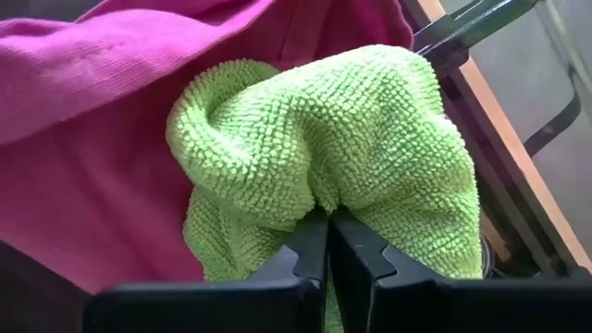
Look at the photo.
Operator: How should the jaws travel relative to themselves to get to the magenta towel at pixel (97,72)? Round it.
Robot: Approximately 7 centimetres to the left, 5 centimetres up and 1 centimetre back.
Operator: How far the fingers are from the lime-green terry towel at pixel (329,132)? Round it.
Robot: That's about 3 centimetres.
